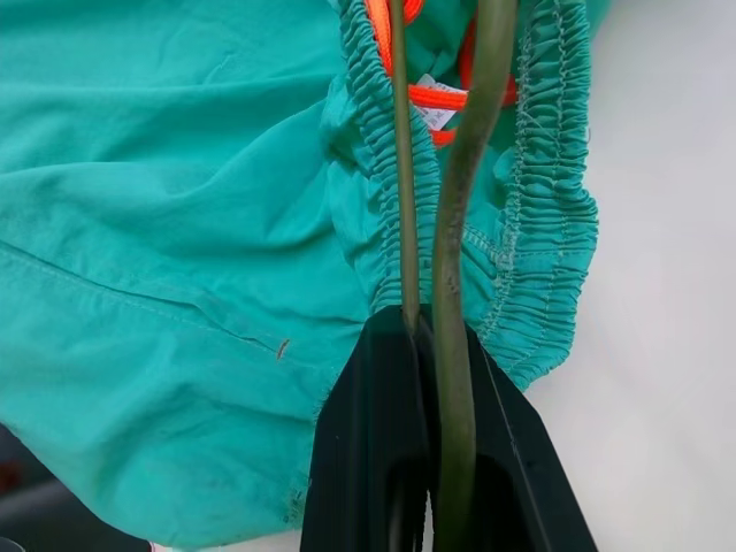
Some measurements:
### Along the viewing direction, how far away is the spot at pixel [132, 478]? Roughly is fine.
0.11 meters from the camera.

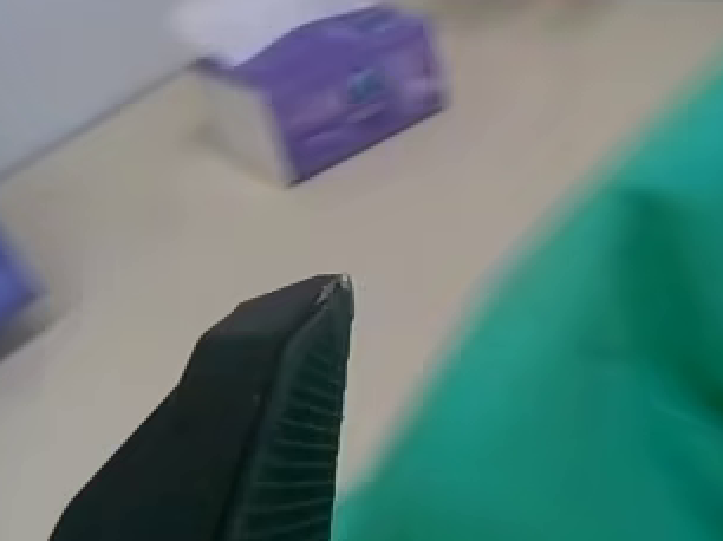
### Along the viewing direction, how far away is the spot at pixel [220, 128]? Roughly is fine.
0.59 meters from the camera.

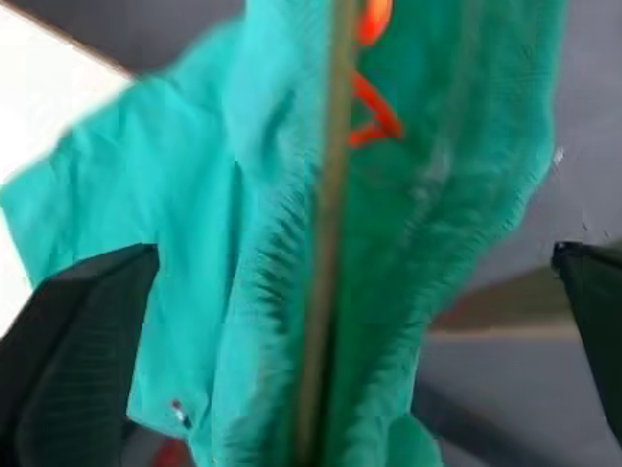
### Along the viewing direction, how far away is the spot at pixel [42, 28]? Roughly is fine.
0.28 meters from the camera.

